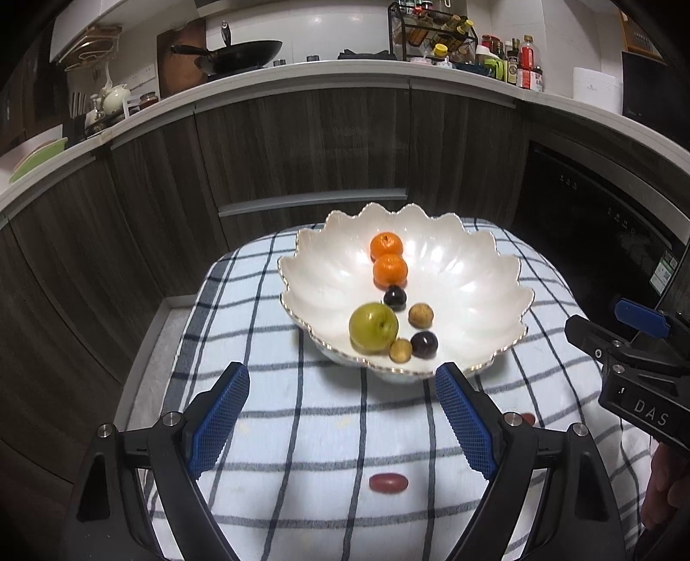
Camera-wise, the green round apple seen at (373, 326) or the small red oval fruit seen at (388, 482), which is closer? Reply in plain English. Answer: The small red oval fruit is closer.
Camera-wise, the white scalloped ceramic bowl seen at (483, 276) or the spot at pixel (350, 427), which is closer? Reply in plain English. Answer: The spot at pixel (350, 427) is closer.
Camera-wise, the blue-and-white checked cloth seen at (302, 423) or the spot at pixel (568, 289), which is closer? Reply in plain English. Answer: The blue-and-white checked cloth seen at (302, 423) is closer.
